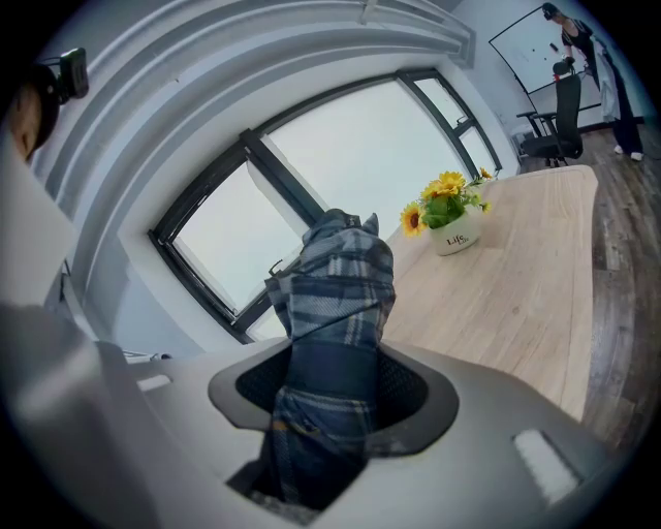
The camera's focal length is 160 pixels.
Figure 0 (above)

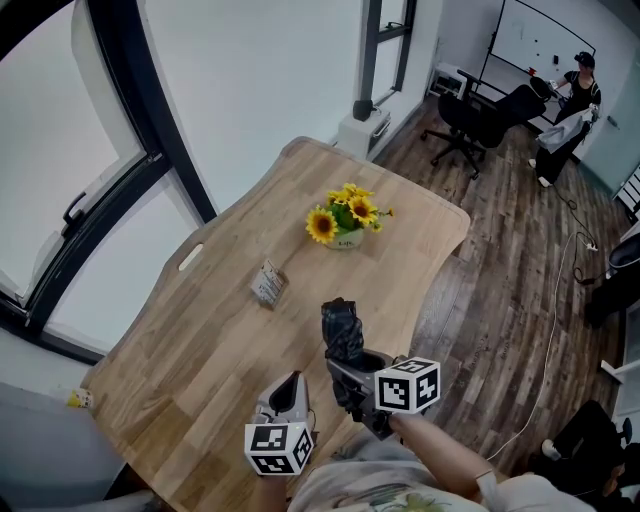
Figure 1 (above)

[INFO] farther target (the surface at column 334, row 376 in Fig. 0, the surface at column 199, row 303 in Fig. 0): the surface at column 199, row 303 in Fig. 0
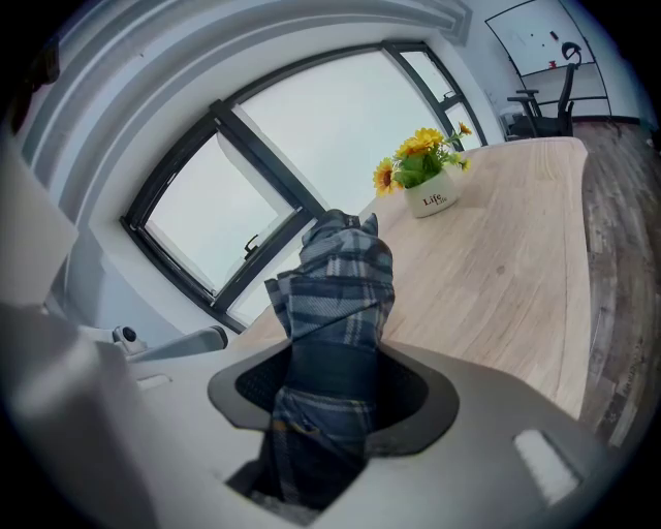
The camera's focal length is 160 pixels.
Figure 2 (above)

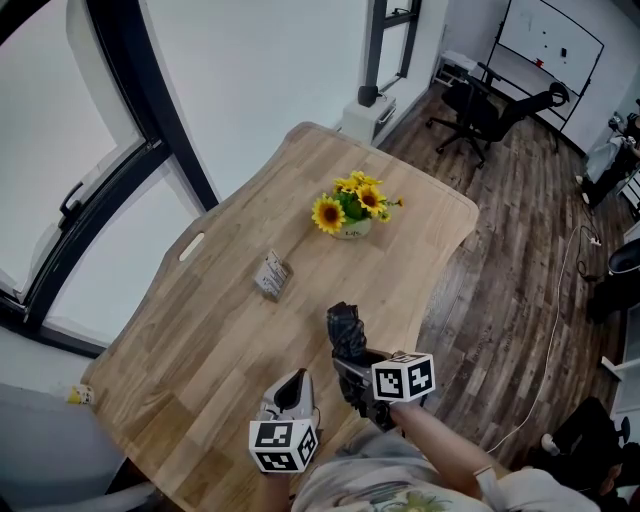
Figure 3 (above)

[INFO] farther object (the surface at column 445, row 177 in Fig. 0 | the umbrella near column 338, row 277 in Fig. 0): the surface at column 445, row 177 in Fig. 0
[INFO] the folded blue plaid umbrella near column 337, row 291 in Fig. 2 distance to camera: 8 centimeters
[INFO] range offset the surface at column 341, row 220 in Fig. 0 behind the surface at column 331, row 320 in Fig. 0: 2 centimeters
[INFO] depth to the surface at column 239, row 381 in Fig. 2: 5 centimeters
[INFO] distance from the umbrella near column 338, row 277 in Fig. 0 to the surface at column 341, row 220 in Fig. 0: 4 centimeters
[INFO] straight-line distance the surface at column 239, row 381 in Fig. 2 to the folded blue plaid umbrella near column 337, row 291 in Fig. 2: 6 centimeters
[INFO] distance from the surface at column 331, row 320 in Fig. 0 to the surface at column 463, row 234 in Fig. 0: 39 centimeters
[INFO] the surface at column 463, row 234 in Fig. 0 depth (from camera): 30 centimeters
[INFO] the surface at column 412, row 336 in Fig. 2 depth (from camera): 18 centimeters
